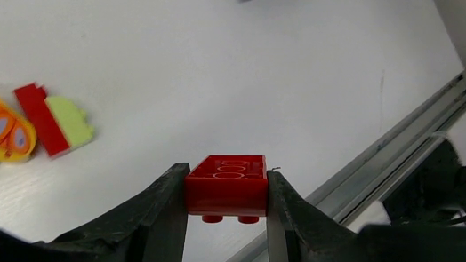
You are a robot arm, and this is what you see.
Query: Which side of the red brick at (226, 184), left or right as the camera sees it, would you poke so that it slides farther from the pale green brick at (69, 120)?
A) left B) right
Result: A) left
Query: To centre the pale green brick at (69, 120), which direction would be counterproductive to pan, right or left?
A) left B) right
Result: B) right
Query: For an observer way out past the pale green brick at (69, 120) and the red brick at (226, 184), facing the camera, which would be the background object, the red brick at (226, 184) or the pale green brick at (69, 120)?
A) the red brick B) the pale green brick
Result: A) the red brick
